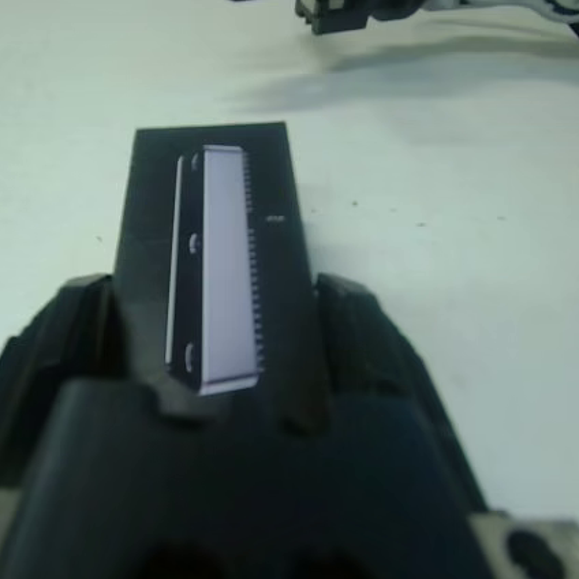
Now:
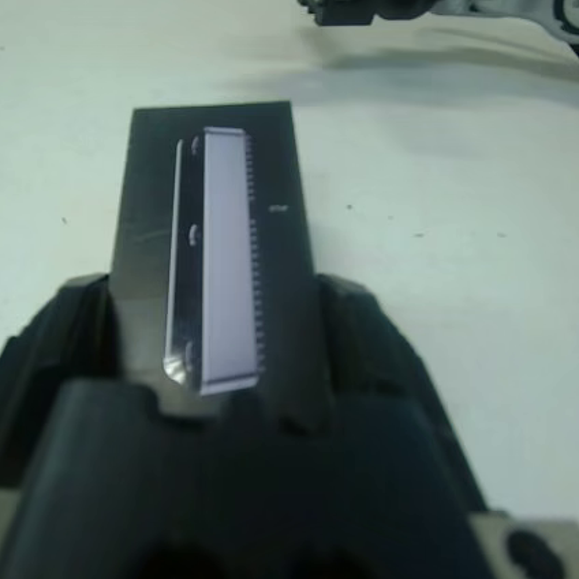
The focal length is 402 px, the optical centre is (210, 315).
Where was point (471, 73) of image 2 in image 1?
[469, 61]
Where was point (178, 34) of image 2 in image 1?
[184, 54]
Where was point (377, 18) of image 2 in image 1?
[372, 20]
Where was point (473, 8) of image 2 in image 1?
[463, 1]
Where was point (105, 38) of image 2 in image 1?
[119, 65]
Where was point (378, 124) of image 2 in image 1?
[378, 122]
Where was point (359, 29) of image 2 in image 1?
[356, 32]
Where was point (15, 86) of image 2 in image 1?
[42, 119]
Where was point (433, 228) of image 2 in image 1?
[432, 217]
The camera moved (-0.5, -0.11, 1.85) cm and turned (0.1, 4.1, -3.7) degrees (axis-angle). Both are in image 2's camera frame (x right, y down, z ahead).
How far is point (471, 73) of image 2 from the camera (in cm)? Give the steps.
In image 1: (469, 61)
Lens distortion: small
Corrected for the turn = (469, 61) rotated by (-0.1, -4.1, 3.7) degrees = (445, 88)
Parallax in x = 445 - 471 = -26 px
Pixels from centre = 445 - 210 = 235 px
Depth = (focal length × move right - pixels from centre × move ahead) / parallax = (402 × (-0.5) - 235 × 1.85) / (-26) = (-201 - 434.75) / (-26) = -635.75 / (-26) = 24.5 cm
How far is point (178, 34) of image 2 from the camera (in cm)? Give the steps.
In image 1: (184, 54)
Lens distortion: small
Corrected for the turn = (184, 54) rotated by (-0.1, -4.1, 3.7) degrees = (172, 51)
Parallax in y = 51 - 34 = 17 px
Pixels from centre = 51 - 315 = -264 px
Depth = (focal length × move down - pixels from centre × move ahead) / parallax = (402 × (-0.11) - (-264) × 1.85) / 17 = (-44.22 - (-488.4)) / 17 = 444.18 / 17 = 26.1 cm
